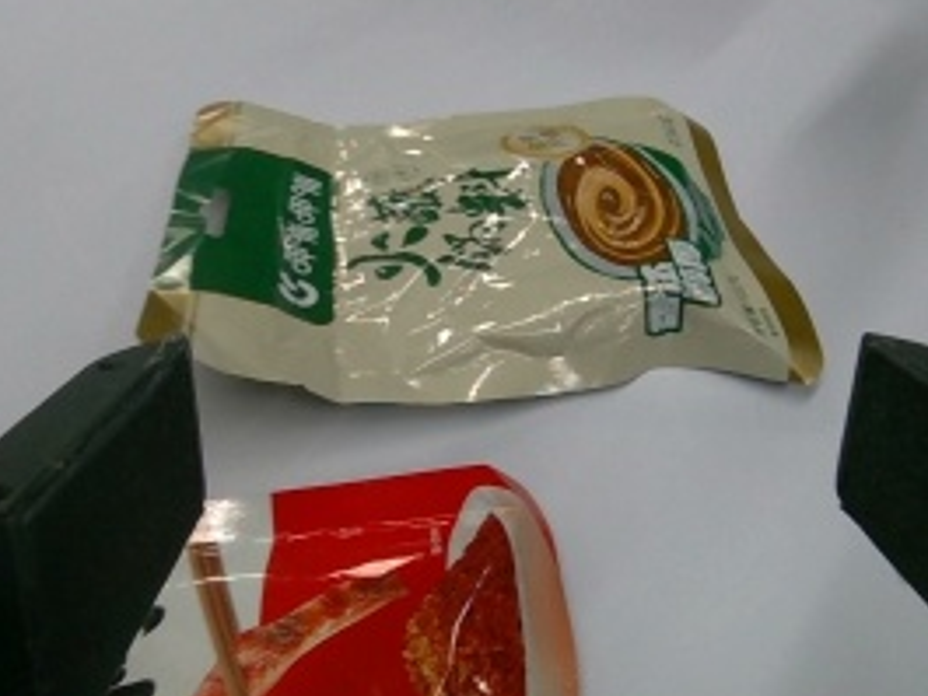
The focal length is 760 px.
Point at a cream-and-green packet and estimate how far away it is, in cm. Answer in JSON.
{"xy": [485, 253], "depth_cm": 22.3}
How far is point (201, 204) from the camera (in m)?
0.223
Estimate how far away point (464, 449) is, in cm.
19.5
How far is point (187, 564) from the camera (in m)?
0.165
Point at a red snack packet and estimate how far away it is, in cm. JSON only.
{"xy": [397, 627], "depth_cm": 15.0}
